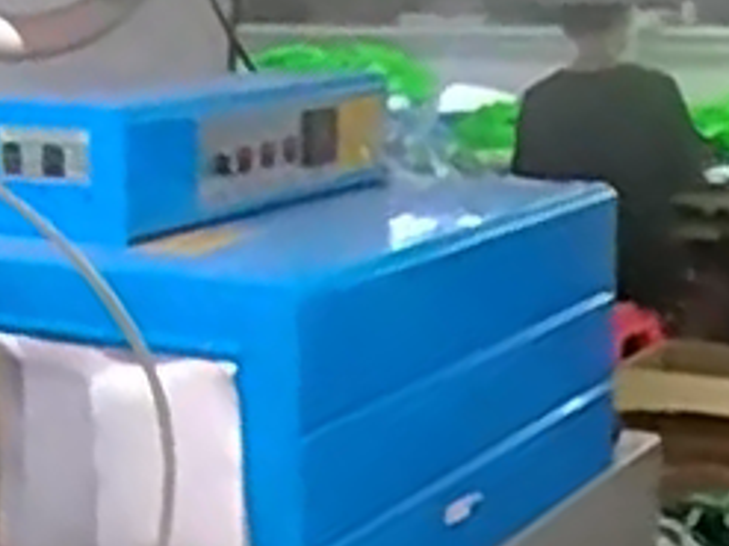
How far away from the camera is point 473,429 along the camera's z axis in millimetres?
2018

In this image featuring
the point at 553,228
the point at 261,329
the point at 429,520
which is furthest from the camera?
the point at 553,228

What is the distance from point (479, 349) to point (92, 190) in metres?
0.51

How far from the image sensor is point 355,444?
1.73m

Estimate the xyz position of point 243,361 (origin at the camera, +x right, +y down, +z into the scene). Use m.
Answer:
(-0.117, 0.086, 1.623)

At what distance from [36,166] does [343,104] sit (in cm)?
45.6

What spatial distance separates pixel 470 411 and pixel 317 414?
1.270 feet

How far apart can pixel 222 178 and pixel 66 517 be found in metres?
0.47

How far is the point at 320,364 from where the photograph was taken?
5.501 feet

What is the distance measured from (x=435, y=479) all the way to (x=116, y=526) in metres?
0.37

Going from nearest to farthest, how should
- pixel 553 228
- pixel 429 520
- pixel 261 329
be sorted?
1. pixel 261 329
2. pixel 429 520
3. pixel 553 228

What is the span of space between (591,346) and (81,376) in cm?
87.3

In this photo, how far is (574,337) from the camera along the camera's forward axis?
7.626ft

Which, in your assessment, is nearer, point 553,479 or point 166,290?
point 166,290

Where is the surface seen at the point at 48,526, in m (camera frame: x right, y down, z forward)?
(-0.340, 0.276, 1.795)

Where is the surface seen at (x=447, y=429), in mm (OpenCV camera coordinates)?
(91, 177, 1947)

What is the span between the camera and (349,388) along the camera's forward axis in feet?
5.66

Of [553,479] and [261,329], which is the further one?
[553,479]

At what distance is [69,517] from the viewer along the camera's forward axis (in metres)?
1.79

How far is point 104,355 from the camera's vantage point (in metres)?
1.70

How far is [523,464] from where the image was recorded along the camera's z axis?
2.16m

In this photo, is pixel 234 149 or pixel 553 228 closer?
pixel 234 149

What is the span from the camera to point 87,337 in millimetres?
1709
